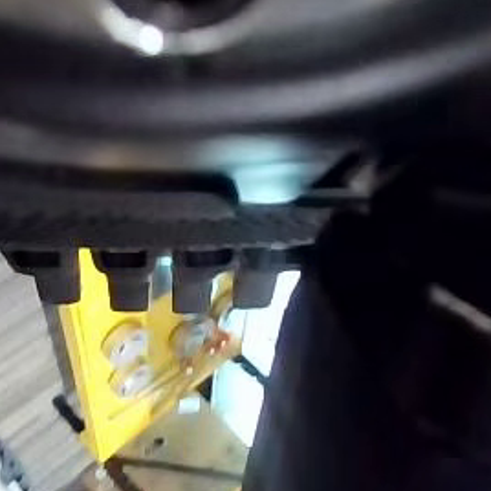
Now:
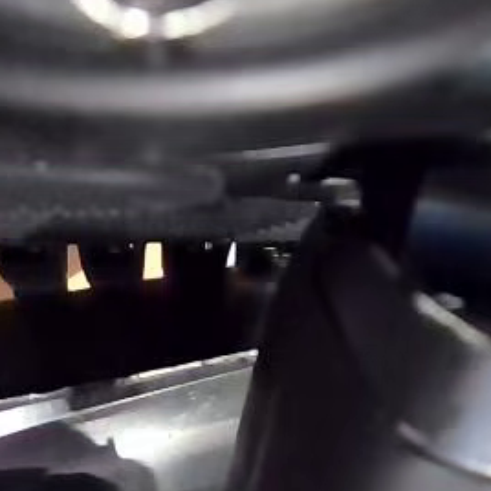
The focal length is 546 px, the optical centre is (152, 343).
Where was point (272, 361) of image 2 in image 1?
on the gripper
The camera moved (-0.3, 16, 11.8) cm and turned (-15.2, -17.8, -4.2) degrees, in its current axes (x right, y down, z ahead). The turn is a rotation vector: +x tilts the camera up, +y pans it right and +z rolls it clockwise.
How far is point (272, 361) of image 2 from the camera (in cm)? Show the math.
In image 1: it moves with the camera, so can't triangulate
Depth by eye ≈ 6.4 cm
